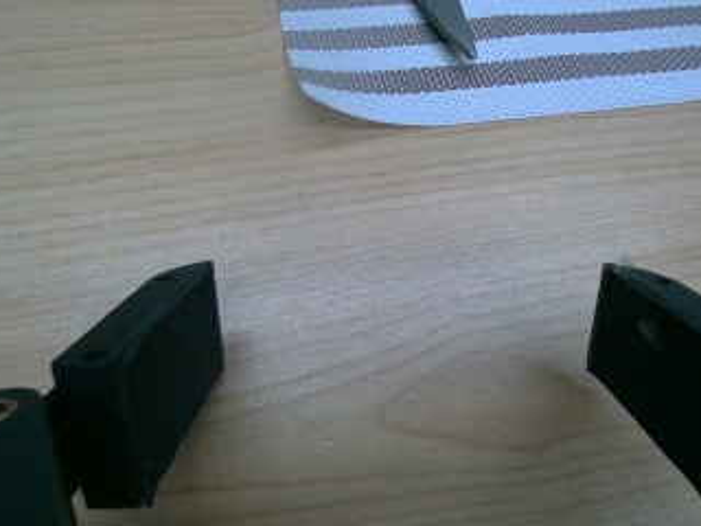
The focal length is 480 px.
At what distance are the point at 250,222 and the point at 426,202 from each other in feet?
0.152

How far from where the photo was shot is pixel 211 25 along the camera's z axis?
0.521 ft

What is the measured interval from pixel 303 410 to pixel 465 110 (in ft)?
0.327

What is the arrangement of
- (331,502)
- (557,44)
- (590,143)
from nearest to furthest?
(331,502)
(590,143)
(557,44)

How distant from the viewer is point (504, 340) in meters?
0.109

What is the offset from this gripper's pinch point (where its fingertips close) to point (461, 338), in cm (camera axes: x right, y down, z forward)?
(1.4, 1.0, -0.4)

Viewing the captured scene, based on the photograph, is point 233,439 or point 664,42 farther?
point 664,42

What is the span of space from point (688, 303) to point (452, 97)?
0.095 meters

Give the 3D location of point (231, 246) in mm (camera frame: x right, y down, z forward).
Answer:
(-29, -4, 118)

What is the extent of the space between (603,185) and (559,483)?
0.082 m

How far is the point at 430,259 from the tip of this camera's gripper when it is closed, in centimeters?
1.3

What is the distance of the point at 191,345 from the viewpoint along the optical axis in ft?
0.256

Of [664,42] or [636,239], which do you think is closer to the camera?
[636,239]

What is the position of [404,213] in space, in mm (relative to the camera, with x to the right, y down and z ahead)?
(14, -13, 125)

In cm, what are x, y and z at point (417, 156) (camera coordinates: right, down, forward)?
(1.9, -3.0, 13.5)

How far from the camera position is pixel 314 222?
4.82 inches

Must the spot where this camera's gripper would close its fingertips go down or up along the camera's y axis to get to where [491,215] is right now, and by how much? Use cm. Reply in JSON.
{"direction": "up", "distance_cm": 2.0}

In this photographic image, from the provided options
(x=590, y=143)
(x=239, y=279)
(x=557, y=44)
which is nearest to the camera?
(x=239, y=279)

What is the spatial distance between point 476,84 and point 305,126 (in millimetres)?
57

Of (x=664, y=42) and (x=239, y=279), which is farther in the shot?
(x=664, y=42)

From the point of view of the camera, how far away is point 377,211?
12.5cm

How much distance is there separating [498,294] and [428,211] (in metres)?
0.028

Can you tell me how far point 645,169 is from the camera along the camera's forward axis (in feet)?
0.447

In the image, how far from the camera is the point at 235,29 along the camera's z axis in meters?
0.158

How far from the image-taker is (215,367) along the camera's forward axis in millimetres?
100

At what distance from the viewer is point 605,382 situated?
0.097 m

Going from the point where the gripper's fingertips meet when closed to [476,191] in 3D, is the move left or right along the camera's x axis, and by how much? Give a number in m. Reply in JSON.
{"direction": "right", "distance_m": 0.023}
